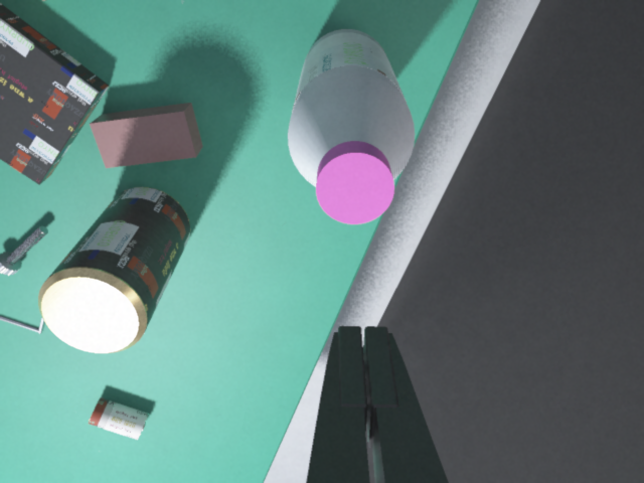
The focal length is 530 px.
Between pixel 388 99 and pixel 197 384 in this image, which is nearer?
pixel 388 99

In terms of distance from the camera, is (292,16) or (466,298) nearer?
(292,16)

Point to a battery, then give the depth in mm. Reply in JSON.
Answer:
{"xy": [118, 419], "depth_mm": 513}

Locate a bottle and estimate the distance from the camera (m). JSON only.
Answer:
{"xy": [349, 123], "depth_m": 0.218}

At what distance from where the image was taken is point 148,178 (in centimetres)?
40.7

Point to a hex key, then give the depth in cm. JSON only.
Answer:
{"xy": [24, 325], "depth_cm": 48.1}

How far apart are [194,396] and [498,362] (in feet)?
1.598

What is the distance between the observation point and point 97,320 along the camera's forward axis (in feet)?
1.057

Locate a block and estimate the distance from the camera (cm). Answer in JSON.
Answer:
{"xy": [147, 135], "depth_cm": 36.6}

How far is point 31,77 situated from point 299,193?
0.651 feet

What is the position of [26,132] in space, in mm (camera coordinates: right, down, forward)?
(-207, -76, 369)

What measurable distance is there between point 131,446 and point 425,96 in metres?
0.467

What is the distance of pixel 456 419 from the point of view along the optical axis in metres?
0.882

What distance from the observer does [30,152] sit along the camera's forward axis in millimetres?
376

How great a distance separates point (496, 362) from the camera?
2.662 feet

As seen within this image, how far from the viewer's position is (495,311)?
0.860 meters

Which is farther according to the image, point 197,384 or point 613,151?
point 613,151

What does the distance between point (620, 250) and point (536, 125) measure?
1.176 ft

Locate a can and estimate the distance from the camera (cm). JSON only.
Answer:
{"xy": [116, 273], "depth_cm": 31.3}

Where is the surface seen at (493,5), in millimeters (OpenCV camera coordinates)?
(343, -472, 1053)

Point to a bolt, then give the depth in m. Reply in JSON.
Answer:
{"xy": [13, 259], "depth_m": 0.431}

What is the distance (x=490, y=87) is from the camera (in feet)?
3.721

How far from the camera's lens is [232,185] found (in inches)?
16.07
